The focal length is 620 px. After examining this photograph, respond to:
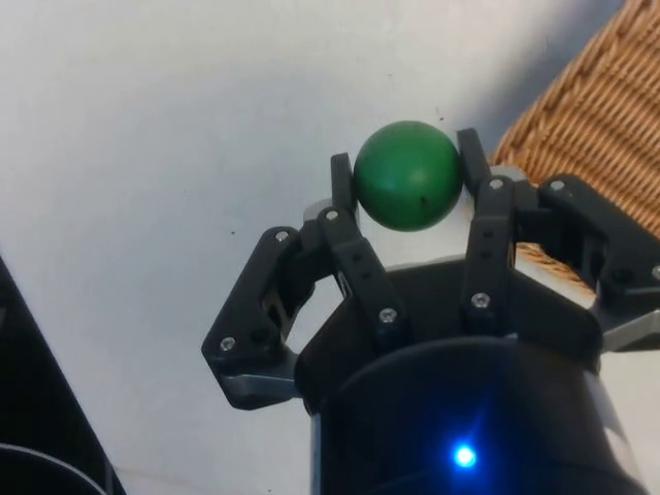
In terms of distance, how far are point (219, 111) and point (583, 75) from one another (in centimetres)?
21.6

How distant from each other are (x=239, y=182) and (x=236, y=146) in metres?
0.03

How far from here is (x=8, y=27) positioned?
1.247ft

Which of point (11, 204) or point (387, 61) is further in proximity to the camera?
point (11, 204)

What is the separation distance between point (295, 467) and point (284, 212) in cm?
30.0

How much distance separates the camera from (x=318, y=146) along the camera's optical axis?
41.4cm

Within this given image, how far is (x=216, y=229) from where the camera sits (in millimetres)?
458

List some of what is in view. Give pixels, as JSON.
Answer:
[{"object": "ball", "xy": [407, 175]}]

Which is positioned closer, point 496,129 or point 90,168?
point 496,129

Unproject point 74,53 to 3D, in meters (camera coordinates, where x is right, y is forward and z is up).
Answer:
(-0.157, 0.387, 0.126)

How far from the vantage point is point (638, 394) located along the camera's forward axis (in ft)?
1.75

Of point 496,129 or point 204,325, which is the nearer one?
point 496,129

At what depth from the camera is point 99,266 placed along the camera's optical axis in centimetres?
48.5

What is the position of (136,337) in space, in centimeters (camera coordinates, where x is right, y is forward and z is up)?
(-16.4, 53.0, -6.7)

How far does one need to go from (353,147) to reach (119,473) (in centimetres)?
44.2

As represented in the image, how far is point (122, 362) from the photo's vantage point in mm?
549

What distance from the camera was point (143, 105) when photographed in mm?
404

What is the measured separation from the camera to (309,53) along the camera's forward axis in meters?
0.38
